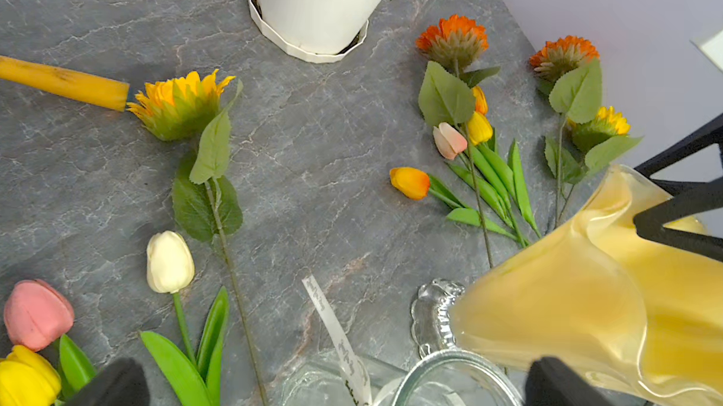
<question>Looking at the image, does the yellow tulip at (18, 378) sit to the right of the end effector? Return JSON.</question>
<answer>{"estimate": false}</answer>
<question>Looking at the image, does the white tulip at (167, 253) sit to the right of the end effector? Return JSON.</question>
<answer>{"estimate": false}</answer>
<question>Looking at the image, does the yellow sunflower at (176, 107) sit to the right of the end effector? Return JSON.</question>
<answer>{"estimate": false}</answer>
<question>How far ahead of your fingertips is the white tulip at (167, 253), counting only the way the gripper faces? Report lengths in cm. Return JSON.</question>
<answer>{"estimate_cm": 18.3}</answer>
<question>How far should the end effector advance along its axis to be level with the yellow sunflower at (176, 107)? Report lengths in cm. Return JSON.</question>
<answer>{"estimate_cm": 25.8}</answer>
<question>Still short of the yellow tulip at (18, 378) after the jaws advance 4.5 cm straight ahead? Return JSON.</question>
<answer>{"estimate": true}</answer>
